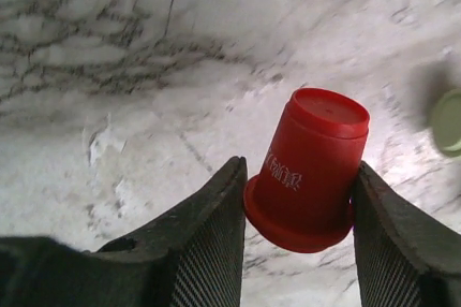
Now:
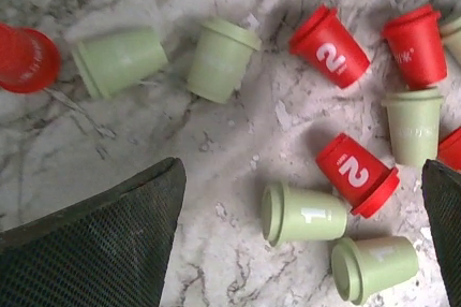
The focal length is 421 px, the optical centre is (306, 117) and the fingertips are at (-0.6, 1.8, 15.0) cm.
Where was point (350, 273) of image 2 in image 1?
out of view
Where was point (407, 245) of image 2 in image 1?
out of view
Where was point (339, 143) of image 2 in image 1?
out of view
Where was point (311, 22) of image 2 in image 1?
out of view
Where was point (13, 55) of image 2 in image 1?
out of view
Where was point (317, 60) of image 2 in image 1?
out of view
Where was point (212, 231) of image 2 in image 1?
[371, 114]
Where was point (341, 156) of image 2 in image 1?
out of view
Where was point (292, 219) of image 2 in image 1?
out of view
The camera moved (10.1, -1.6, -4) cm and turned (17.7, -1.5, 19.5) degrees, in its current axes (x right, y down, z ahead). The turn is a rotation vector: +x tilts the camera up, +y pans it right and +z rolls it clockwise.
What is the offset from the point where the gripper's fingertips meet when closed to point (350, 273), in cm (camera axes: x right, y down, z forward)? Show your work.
In image 1: out of view, so can't triangulate
Depth by eye ≈ 21.9 cm
Right of the camera = (x − centre x) × depth ÷ focal length = (350 − 306) × 21.9 ÷ 421 = 2.3 cm
Down from the camera = (y − centre y) × depth ÷ focal length = (273 − 117) × 21.9 ÷ 421 = 8.1 cm
Offset = (right, down, depth) − fingertips = (2.3, 8.1, 21.9) − (-0.6, 1.8, 15.0) = (2.9, 6.3, 6.9) cm
Between the fingers? no
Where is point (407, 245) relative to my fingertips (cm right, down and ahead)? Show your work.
In image 1: out of view, so can't triangulate
Depth by eye ≈ 23.7 cm
Right of the camera = (x − centre x) × depth ÷ focal length = (407 − 306) × 23.7 ÷ 421 = 5.7 cm
Down from the camera = (y − centre y) × depth ÷ focal length = (245 − 117) × 23.7 ÷ 421 = 7.2 cm
Offset = (right, down, depth) − fingertips = (5.7, 7.2, 23.7) − (-0.6, 1.8, 15.0) = (6.3, 5.4, 8.7) cm
Between the fingers? no
